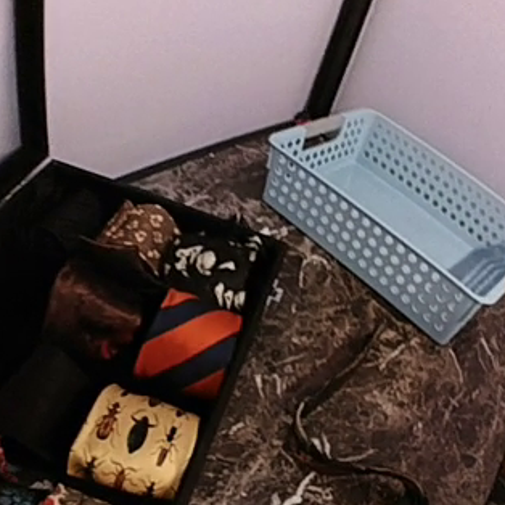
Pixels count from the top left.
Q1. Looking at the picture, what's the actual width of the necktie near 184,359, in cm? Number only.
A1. 6.0

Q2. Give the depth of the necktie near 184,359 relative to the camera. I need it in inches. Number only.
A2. 15.0

